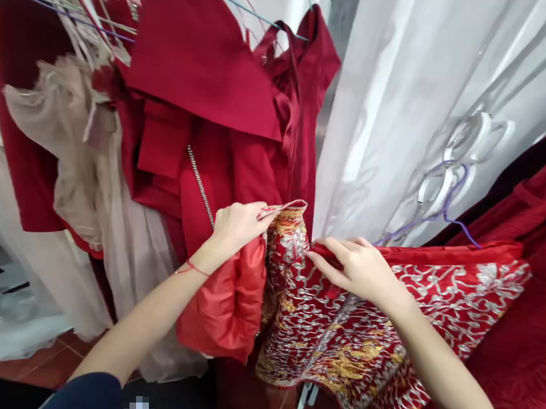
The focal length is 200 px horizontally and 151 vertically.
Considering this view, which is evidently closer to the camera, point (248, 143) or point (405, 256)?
point (405, 256)

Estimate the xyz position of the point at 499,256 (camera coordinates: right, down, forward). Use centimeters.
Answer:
(36.9, 11.3, 30.9)

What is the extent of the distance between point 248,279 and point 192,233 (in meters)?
0.22

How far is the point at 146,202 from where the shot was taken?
0.48 meters

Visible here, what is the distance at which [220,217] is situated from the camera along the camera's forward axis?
311 mm

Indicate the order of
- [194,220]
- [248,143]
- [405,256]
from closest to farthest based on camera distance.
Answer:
1. [405,256]
2. [248,143]
3. [194,220]

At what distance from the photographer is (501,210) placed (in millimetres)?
405

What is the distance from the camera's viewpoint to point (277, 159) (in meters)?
0.44

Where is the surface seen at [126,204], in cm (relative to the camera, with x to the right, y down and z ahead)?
(-33.2, 0.0, 48.1)

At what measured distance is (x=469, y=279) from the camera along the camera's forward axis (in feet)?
1.03

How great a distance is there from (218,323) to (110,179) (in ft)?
1.51

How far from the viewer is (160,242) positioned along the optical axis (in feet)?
1.69

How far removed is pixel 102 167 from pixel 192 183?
0.708 feet

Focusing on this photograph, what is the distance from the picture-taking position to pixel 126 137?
0.35m

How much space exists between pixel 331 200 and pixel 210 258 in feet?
1.73

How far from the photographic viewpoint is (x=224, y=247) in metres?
0.28

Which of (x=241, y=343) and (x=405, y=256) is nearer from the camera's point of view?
(x=405, y=256)

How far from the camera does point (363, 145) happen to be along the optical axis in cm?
61.7

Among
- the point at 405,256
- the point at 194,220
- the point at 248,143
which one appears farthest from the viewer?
the point at 194,220

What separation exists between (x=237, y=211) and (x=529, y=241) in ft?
1.61

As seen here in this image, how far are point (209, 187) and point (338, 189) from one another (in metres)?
0.41

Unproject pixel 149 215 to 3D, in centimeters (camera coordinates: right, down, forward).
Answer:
(-29.4, 3.7, 49.8)
